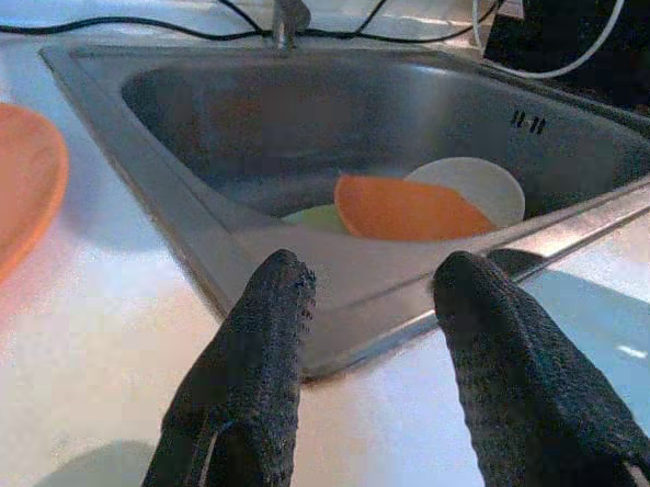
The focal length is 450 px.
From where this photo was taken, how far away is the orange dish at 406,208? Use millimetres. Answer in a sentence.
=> The estimated depth of the orange dish at 406,208 from the camera is 496 millimetres.
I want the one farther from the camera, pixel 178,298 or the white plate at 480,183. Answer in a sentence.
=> From the camera's viewpoint, the farther of pixel 178,298 and the white plate at 480,183 is the white plate at 480,183.
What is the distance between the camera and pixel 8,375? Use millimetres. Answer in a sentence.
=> Pixel 8,375 lies at roughly 130 millimetres from the camera.
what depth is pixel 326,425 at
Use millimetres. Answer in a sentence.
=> Pixel 326,425 is at a depth of 127 millimetres.
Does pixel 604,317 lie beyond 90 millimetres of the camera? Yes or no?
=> yes
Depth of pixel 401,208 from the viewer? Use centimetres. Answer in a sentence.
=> Relative to the camera, pixel 401,208 sits at a depth of 49.3 centimetres.
